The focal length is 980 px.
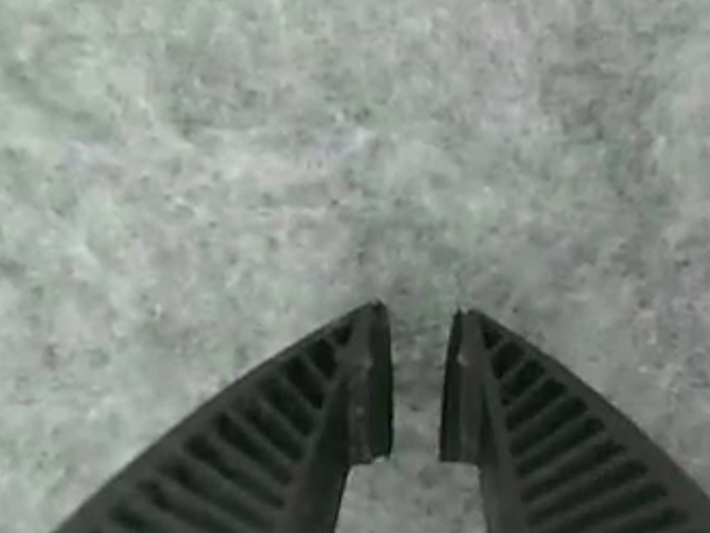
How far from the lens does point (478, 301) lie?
5.07 inches

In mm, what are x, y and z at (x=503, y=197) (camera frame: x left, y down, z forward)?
(-19, -9, 127)

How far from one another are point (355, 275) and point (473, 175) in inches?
0.79

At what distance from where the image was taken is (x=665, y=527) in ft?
0.287

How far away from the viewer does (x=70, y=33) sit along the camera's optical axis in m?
0.123

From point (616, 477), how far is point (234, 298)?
2.18 inches

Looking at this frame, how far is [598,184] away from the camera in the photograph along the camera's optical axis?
127 mm

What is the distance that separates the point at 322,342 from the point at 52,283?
0.120ft

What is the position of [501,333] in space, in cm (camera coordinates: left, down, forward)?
(-1.8, 0.8, 11.9)

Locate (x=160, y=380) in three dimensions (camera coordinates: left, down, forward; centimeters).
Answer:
(2.5, 1.4, 13.0)

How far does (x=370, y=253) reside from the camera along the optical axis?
0.128m

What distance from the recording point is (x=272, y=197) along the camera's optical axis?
12.6 centimetres

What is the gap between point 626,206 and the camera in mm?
127

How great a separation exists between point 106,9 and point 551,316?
0.069 m

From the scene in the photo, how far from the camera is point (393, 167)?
0.413 ft

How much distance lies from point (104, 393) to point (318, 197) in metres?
0.037

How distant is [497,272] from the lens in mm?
128
